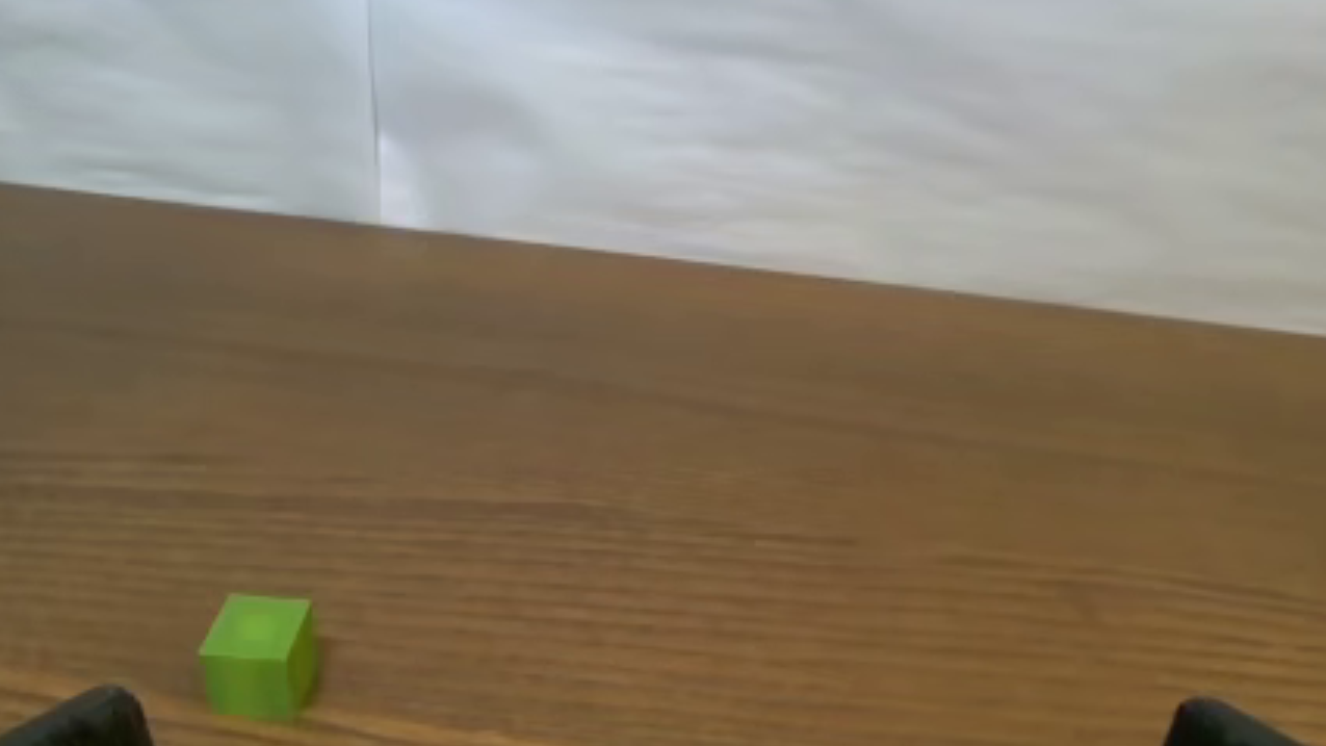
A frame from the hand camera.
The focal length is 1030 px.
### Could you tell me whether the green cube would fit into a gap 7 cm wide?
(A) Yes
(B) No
(A) Yes

